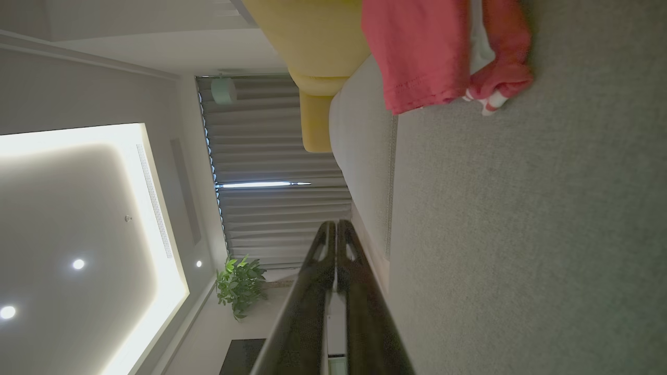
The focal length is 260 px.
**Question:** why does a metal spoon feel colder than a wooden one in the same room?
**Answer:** metal conducts heat away from your hand faster than wood does.

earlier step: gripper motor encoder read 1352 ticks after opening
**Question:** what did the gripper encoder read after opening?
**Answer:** 1352 ticks

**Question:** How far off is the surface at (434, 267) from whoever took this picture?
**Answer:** Its depth is about 0.8 feet.

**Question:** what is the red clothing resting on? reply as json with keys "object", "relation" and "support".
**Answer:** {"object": "red clothing", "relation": "on", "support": "grey sofa"}

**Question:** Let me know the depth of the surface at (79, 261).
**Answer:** Approximately 6.8 feet.

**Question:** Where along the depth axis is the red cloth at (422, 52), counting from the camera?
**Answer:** It's about 0.6 feet away.

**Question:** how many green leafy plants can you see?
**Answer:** there's one green leafy plant.

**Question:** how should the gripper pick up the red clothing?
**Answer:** pinch a fold gently and lift slowly

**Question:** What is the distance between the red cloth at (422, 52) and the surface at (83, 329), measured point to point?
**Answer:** ~10.0 feet

